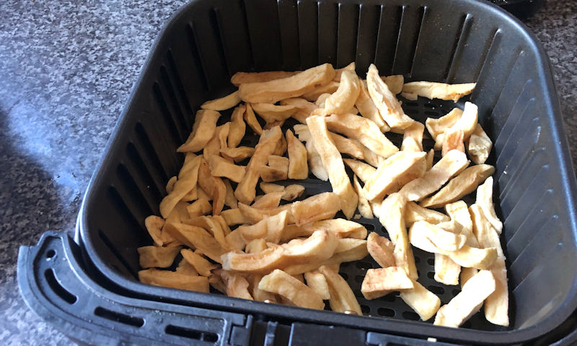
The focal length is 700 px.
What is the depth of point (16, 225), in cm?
44.3
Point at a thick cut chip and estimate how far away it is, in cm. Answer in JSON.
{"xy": [497, 268], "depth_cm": 41.0}
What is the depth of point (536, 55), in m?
0.435
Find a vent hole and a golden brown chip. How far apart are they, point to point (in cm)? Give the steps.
Vent hole: at (191, 334), depth ≈ 32.6 cm
Golden brown chip: at (283, 255), depth ≈ 39.5 cm
Offset across the image ≈ 5.1 cm
Depth offset = 39.5 − 32.6 = 6.9 cm
Straight-line distance = √(offset across the image² + depth offset²) = √(5.1² + 6.9²) = 8.6 cm
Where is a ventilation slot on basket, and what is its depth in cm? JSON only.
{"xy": [118, 317], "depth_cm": 33.2}
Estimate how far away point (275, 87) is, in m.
0.496
